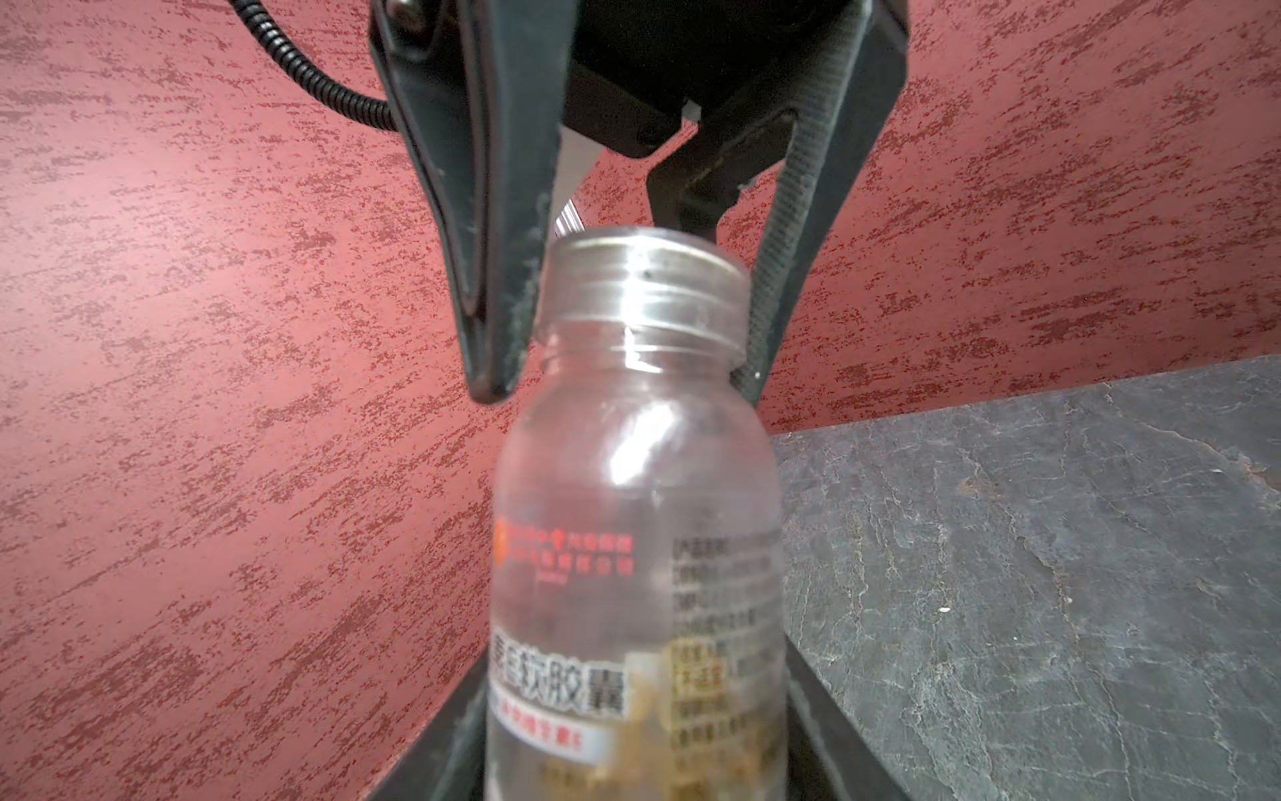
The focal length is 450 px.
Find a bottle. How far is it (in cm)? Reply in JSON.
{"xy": [638, 679], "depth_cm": 5.7}
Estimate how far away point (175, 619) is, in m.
0.363
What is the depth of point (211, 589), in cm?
38.0
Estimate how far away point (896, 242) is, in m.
0.519
